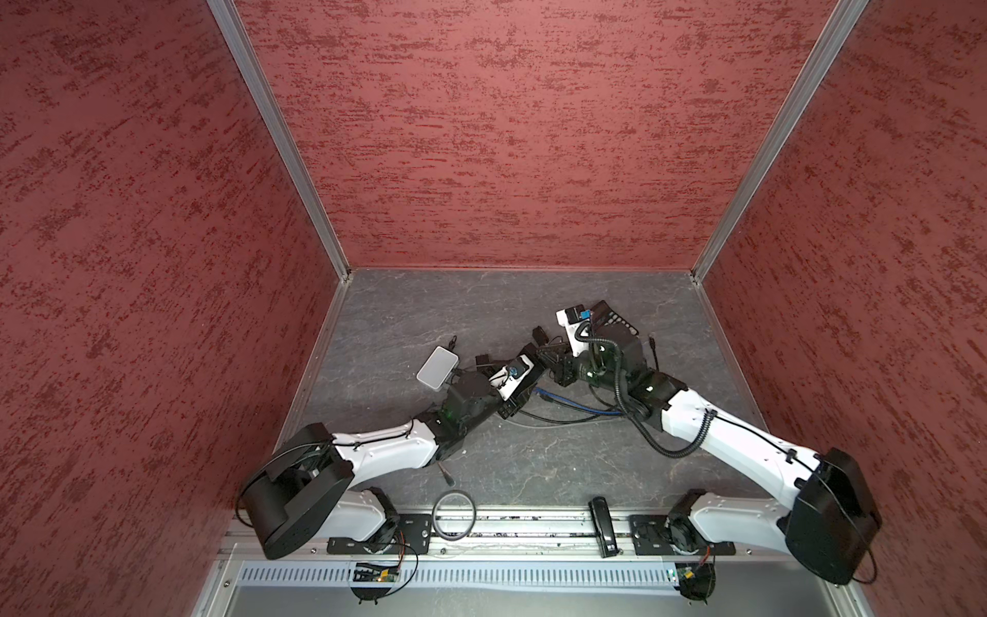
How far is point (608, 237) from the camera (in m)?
1.168
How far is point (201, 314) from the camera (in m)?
0.687
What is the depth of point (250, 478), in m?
0.450
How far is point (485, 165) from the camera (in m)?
0.974
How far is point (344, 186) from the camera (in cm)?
103.8
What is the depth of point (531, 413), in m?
0.924
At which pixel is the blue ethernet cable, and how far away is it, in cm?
(561, 399), 94.7 cm
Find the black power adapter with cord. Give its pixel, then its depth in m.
(462, 372), 0.985 m
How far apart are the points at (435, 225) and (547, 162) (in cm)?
38.3
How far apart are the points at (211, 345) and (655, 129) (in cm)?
107.3
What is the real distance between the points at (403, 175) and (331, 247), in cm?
36.5
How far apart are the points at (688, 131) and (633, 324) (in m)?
0.522
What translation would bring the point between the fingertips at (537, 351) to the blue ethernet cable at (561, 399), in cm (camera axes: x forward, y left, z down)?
16.2, -7.4, 14.0
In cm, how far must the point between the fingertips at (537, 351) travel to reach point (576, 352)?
11.4
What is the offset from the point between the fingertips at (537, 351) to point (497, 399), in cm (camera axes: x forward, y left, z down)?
-6.0, 8.2, 8.5
